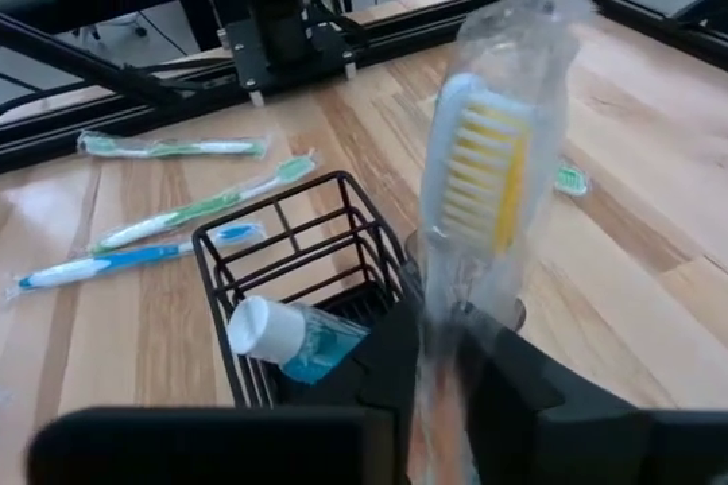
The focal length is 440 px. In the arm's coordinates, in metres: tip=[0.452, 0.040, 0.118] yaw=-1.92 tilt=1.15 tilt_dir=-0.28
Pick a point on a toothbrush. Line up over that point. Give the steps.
Toothbrush: pixel (301, 166)
Where the gripper would land: (434, 318)
Offset right in the image ≈ -0.105 m
Offset up in the image ≈ 0.238 m
Image right, in the arm's axes = (cos(yaw), sin(yaw)) = (cos(-1.92), sin(-1.92)) = (-0.342, -0.940)
Image up, in the arm's axes = (-sin(yaw), cos(yaw)) = (0.940, -0.342)
Move = offset right × image right + offset up × image up = -0.105 × (-0.342, -0.940) + 0.238 × (0.940, -0.342) = (0.260, 0.017) m
Target = tip + move = (0.452, 0.040) + (0.260, 0.017) = (0.712, 0.057) m
Length of the move = √(0.260² + 0.017²) = 0.261 m
Lined up before moving (within 0.02 m)? 0.261 ≥ 0.02, so no
